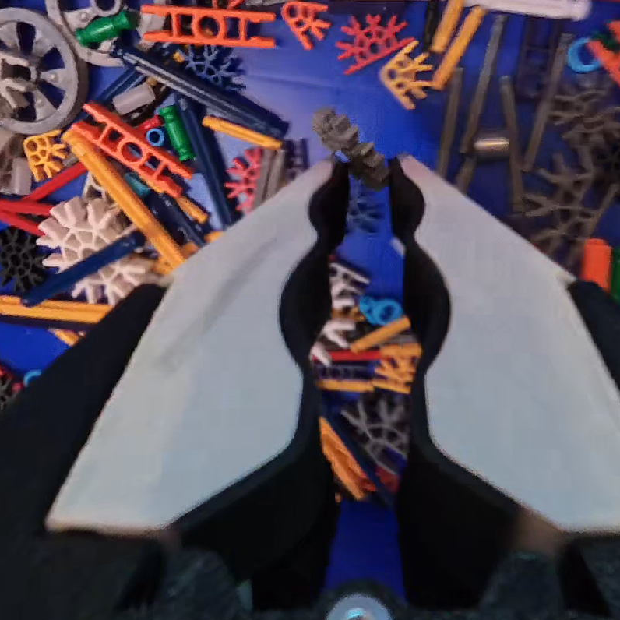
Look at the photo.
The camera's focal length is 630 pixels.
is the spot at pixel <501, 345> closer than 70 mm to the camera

No.

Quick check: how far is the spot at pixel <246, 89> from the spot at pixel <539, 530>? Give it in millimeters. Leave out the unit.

162

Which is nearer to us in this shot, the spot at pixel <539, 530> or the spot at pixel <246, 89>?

spot at pixel <539, 530>

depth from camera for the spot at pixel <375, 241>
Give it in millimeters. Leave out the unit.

200

